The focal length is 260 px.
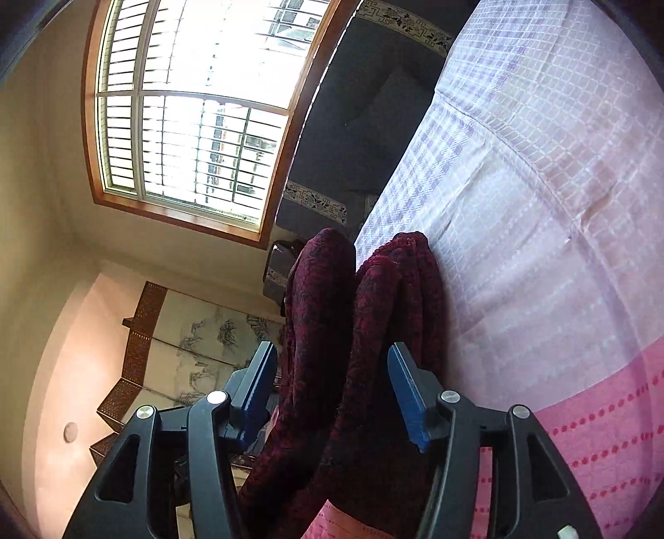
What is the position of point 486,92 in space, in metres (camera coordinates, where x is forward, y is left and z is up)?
(0.190, -0.175, 0.215)

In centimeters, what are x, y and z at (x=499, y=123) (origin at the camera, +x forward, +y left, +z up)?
(17.2, -16.2, 15.3)

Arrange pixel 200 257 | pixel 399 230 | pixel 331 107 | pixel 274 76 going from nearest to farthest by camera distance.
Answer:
pixel 399 230 → pixel 331 107 → pixel 274 76 → pixel 200 257

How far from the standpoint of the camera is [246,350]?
2127 millimetres

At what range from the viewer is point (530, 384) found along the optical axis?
4.25 inches

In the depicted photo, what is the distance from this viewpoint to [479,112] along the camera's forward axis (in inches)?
7.98

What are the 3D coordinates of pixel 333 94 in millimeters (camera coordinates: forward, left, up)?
(894, -10, 809)

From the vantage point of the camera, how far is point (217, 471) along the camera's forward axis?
0.04m

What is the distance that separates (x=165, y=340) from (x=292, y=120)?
202.0 cm

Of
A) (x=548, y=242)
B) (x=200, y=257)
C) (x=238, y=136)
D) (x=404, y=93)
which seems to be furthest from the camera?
(x=200, y=257)

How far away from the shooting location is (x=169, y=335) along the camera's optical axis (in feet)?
6.34

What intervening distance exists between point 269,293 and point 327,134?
131.6 cm

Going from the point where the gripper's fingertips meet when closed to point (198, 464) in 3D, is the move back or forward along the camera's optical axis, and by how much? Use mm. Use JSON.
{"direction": "back", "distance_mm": 83}

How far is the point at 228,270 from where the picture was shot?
2.10 meters

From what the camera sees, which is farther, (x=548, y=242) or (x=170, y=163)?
(x=170, y=163)

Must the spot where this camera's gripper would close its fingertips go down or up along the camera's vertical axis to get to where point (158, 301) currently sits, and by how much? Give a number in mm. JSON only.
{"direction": "down", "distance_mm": 146}

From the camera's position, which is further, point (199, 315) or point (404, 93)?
point (199, 315)

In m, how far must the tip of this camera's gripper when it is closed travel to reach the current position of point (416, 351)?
0.06

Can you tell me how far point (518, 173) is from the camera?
0.15 meters

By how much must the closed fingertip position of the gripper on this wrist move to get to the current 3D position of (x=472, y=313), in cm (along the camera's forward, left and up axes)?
(4.9, -10.9, 1.2)

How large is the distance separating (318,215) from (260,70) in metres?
0.99

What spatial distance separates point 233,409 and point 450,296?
19.7cm

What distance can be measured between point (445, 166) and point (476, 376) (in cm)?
23.3

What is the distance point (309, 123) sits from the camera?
3.370 ft

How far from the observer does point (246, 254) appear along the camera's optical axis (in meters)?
1.95

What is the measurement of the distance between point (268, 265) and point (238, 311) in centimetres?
66.2

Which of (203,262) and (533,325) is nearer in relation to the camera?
(533,325)
